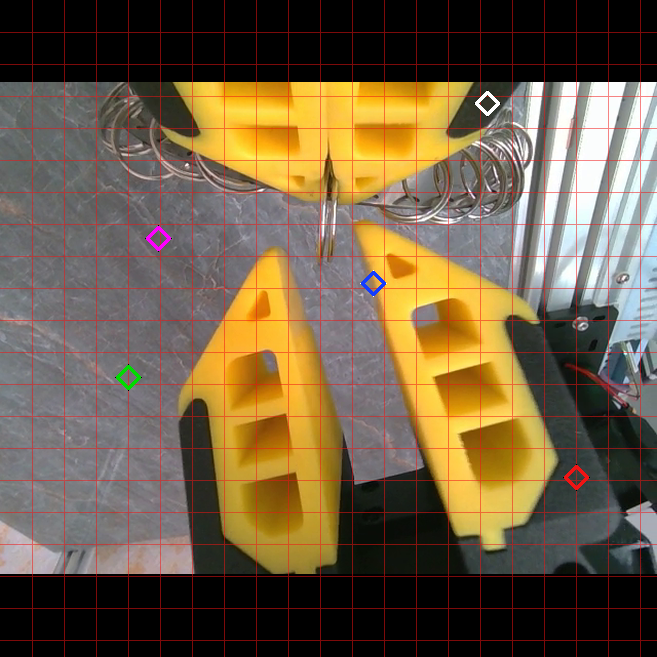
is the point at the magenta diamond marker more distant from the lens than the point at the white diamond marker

Yes

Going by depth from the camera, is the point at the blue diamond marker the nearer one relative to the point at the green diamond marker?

Yes

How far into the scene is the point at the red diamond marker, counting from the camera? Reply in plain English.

Roughly 2.7 inches from the viewpoint.

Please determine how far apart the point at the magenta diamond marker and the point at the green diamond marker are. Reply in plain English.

Approximately 6.6 inches.

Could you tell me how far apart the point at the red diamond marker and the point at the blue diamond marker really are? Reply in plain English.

It comes to 2.0 inches.

